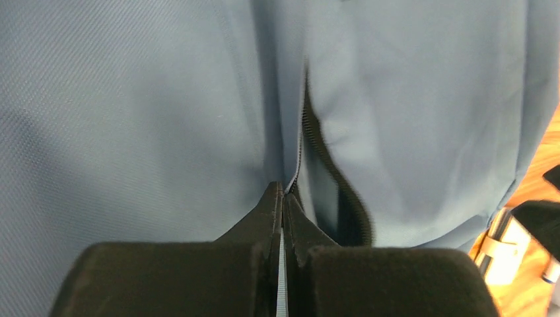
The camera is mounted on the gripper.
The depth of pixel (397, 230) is 19.2 centimetres.
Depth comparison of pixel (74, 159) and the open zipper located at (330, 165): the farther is the open zipper located at (330, 165).
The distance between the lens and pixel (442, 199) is 20.8 centimetres.
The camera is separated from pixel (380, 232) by 18.6 centimetres.
